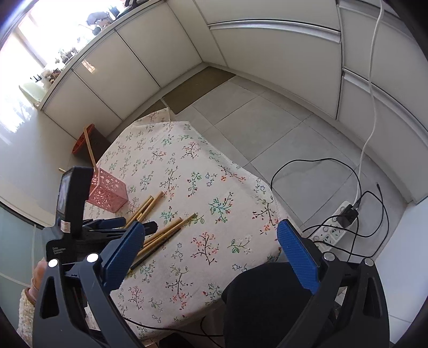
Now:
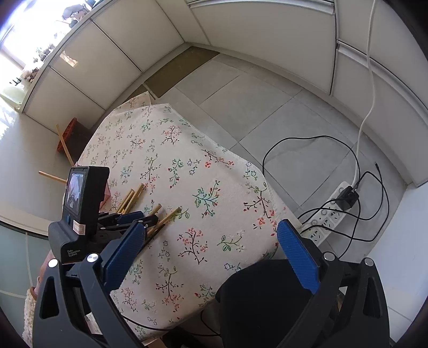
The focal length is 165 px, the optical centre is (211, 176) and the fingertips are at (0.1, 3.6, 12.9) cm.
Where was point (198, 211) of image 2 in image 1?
[212, 218]
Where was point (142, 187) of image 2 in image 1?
[162, 195]
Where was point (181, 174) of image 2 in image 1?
[199, 186]
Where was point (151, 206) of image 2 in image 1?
[169, 212]
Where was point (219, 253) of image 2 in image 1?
[228, 255]
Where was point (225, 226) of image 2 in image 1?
[235, 231]
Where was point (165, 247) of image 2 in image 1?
[179, 249]
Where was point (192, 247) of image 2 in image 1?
[205, 249]
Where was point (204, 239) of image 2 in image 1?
[216, 242]
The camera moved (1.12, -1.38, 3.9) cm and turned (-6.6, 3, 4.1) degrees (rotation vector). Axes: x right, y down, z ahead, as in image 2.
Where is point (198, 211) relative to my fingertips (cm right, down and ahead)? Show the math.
In image 1: (212, 218)
Lens distortion: small
Without the rotation = (212, 218) rotated by (6.6, -3, -4.1) degrees = (206, 198)
Shift in y = 198 − 211 = -13 px
Pixels from centre = 198 − 176 = 22 px
Depth = (focal length × move down − pixels from centre × move ahead) / shift = (165 × (-1.38) − 22 × 3.9) / (-13) = (-227.7 − 85.8) / (-13) = -313.5 / (-13) = 24.1 cm
Right of the camera ≈ -1.9 cm
Down from the camera ≈ 5.3 cm
From the fingertips = (right, down, depth) − fingertips = (-1.9, 5.3, 24.1) − (0.1, 3.6, 12.9) = (-2.0, 1.7, 11.2) cm
Between the fingers? no
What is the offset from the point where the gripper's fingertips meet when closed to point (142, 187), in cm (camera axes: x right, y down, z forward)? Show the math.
In image 1: (162, 195)
Lens distortion: too large to triangulate
Estimated depth ≈ 30.4 cm
Right of the camera ≈ -13.4 cm
Down from the camera ≈ 2.1 cm
From the fingertips = (right, down, depth) − fingertips = (-13.4, 2.1, 30.4) − (0.1, 3.6, 12.9) = (-13.5, -1.5, 17.5) cm
Between the fingers? no
